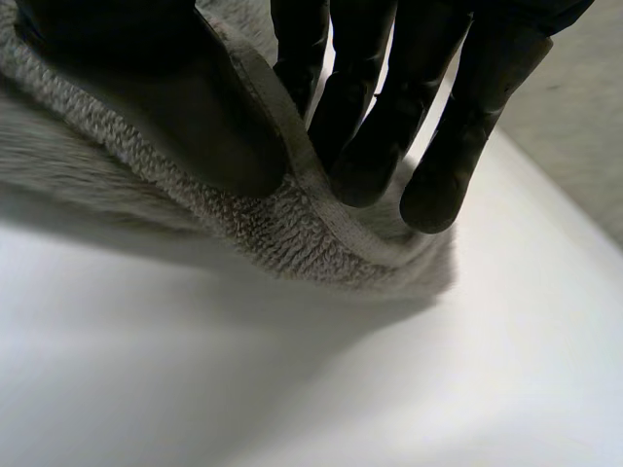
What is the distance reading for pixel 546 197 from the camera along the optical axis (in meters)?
0.527

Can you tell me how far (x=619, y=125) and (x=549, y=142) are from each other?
90 millimetres

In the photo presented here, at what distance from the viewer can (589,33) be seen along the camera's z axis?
1.874 ft

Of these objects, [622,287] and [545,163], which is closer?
[622,287]

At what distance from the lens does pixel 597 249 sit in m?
0.483

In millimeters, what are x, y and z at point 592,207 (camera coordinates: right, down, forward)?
(415, -33, 554)

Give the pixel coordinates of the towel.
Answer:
(321, 233)

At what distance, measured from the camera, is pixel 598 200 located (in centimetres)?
54.9

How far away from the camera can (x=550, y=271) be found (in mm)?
378

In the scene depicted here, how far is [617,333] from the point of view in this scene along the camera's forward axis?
1.178 ft

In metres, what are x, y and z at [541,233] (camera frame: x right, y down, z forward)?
(0.265, 0.003, 0.432)

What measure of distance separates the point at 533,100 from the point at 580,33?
10.8 centimetres

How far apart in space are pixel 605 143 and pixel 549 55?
17.6 centimetres

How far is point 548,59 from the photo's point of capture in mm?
616

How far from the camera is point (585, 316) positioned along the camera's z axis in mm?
352

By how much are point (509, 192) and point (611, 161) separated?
0.201 metres
